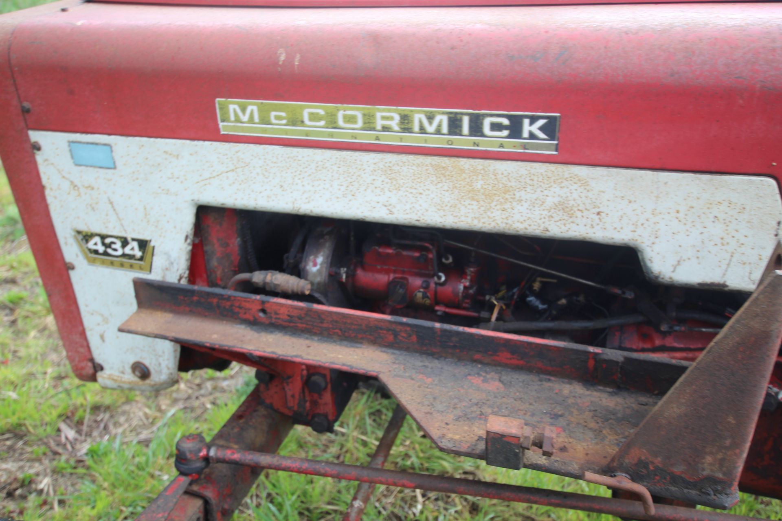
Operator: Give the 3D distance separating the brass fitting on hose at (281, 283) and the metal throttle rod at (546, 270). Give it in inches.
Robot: 16 inches
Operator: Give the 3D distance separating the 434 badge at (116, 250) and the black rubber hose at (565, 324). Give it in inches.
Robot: 30 inches
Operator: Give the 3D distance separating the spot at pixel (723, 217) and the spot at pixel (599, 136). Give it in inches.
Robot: 8 inches
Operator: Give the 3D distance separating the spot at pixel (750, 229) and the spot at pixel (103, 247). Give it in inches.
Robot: 40 inches
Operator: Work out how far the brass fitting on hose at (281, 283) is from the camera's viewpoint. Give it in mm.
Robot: 1235 millimeters
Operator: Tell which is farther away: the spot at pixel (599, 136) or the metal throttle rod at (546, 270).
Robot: The metal throttle rod at (546, 270)
